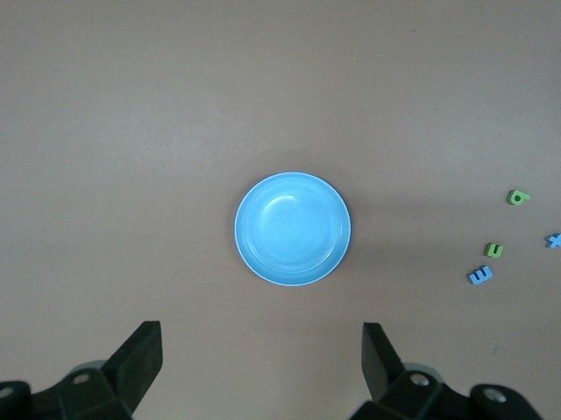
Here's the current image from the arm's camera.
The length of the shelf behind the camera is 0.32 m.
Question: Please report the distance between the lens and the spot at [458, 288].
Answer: about 62.8 cm

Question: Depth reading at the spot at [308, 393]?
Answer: about 65.4 cm

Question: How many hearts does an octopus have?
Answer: An octopus has three hearts.

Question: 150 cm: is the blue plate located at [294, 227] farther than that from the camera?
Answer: no

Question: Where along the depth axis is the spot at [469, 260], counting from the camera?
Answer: about 62.1 cm

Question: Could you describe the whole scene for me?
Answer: A round blue plate sits near the middle of a plain greyish-beige surface. Four small letter-shaped pieces, two green and two blue, are scattered toward the right side. Two black gripper fingers reach in from the bottom corners.

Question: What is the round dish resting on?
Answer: A plain greyish-beige surface

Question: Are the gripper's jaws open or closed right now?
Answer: Open

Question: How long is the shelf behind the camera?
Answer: 0.32 m

